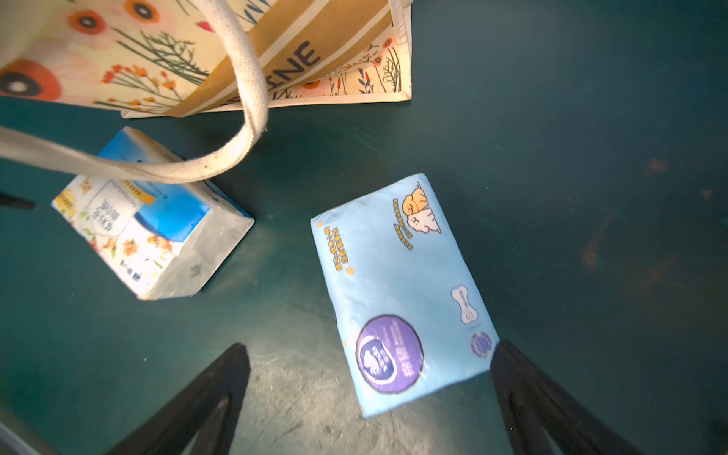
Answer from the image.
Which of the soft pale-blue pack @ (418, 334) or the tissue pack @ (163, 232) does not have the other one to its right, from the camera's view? The soft pale-blue pack
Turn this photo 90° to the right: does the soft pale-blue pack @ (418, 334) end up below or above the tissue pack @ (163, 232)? Below
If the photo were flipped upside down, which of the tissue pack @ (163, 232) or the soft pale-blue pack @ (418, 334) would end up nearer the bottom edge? The tissue pack
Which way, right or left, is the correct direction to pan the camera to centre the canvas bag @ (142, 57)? Left
